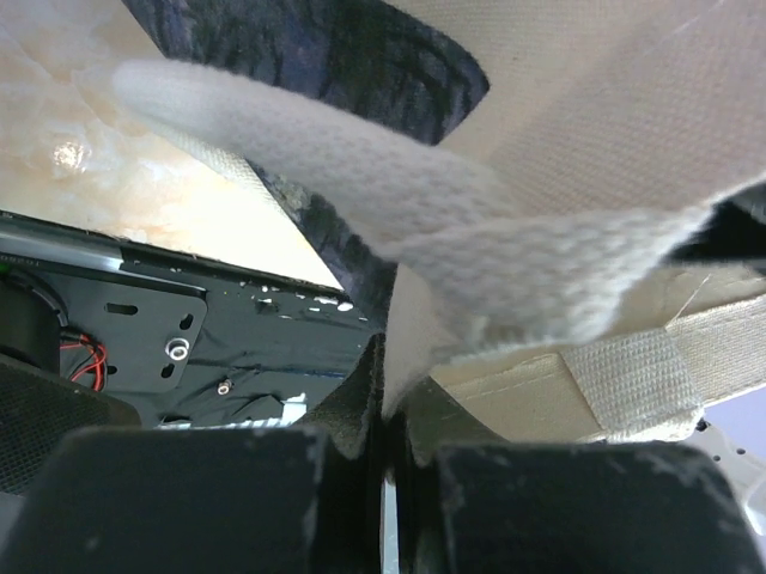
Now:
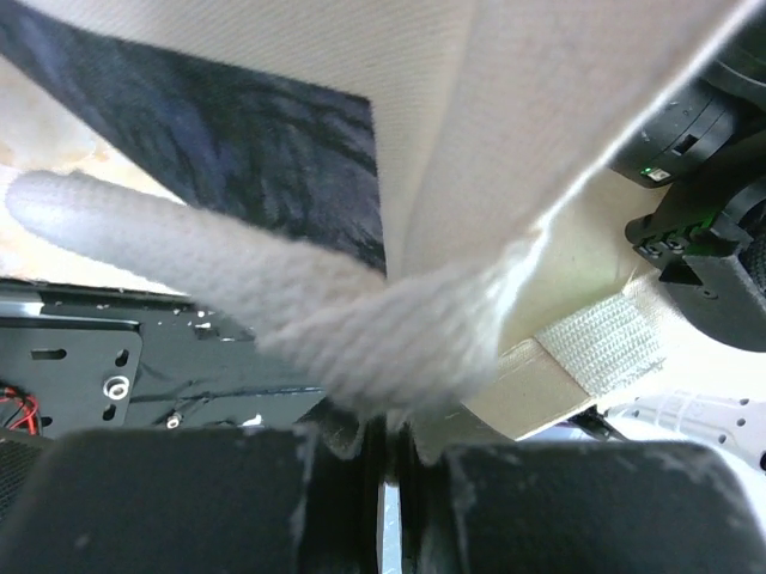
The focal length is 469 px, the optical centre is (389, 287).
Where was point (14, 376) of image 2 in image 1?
[89, 324]
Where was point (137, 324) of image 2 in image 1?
[204, 291]
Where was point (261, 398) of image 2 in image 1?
[307, 378]
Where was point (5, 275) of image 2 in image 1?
[93, 229]
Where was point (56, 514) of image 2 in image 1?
on the gripper
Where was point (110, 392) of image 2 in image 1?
[171, 353]
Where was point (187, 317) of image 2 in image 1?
[251, 290]
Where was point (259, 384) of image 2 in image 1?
[308, 364]
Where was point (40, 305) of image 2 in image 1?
[119, 261]
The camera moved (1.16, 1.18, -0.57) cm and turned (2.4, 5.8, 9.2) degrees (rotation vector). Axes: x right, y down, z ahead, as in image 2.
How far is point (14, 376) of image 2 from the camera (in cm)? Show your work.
In image 1: (89, 324)
Lens distortion: small
With the camera's turn undone = (89, 324) rotated by (-2.4, -5.8, -9.2) degrees = (28, 403)
Shift in y = 403 - 376 = 27 px
Pixels from centre = 403 - 287 = 116 px
Depth = (focal length · move down - pixels from centre · move ahead) / shift = (469 · 1.18 - 116 · (-0.57)) / 27 = (553.42 - (-66.12)) / 27 = 619.54 / 27 = 22.9 cm
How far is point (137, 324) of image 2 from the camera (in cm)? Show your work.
In image 1: (204, 291)
Lens distortion: small
With the camera's turn undone = (204, 291) rotated by (-2.4, -5.8, -9.2) degrees = (151, 346)
Shift in y = 346 - 324 = 22 px
Pixels from centre = 346 - 287 = 59 px
Depth = (focal length · move down - pixels from centre · move ahead) / shift = (469 · 1.18 - 59 · (-0.57)) / 22 = (553.42 - (-33.63)) / 22 = 587.05 / 22 = 26.7 cm
